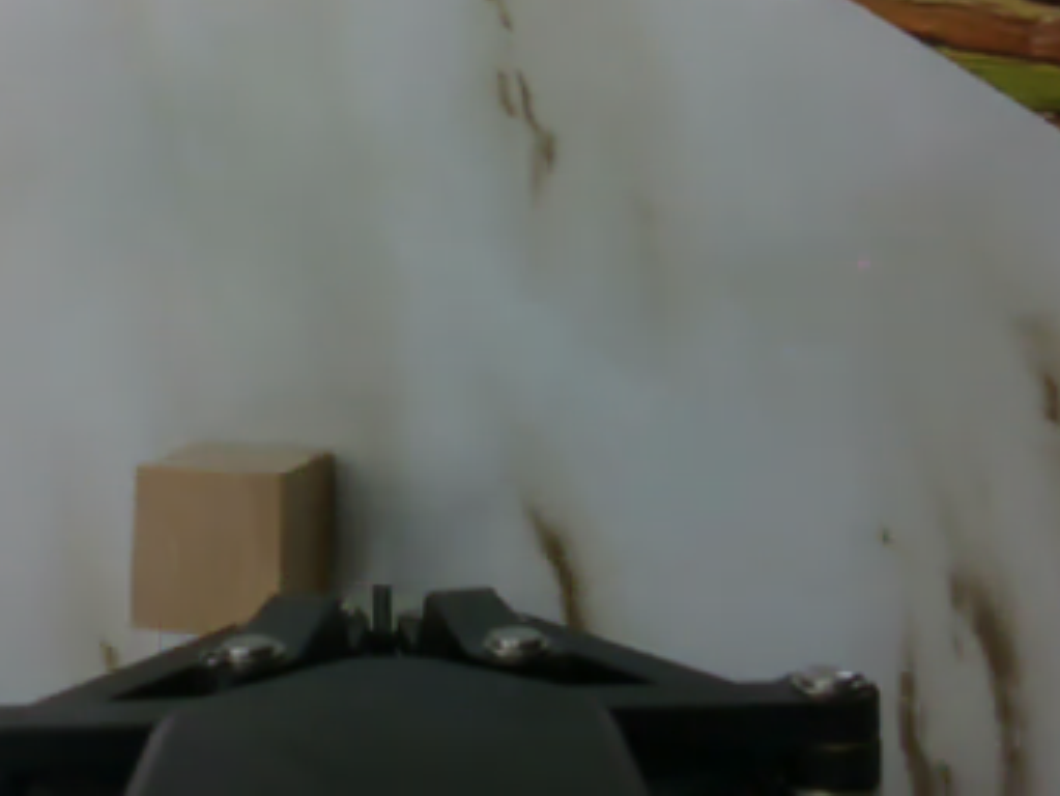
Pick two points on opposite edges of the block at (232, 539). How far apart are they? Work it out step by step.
Physical size ≈ 4.1 cm
Edge pixels: (135, 539), (337, 539)
Size in pixels = 337 − 135 = 202 px
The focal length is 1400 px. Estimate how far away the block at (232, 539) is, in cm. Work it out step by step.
Distance = focal length × physical size / size in pixels = 1400 × 4.1 / 202 = 28.4 cm
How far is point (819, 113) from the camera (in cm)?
26.9
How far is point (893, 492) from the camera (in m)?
0.26
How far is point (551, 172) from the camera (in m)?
0.28
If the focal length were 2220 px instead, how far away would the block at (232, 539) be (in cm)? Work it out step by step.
Distance = focal length × physical size / size in pixels = 2220 × 4.1 / 202 = 45.1 cm
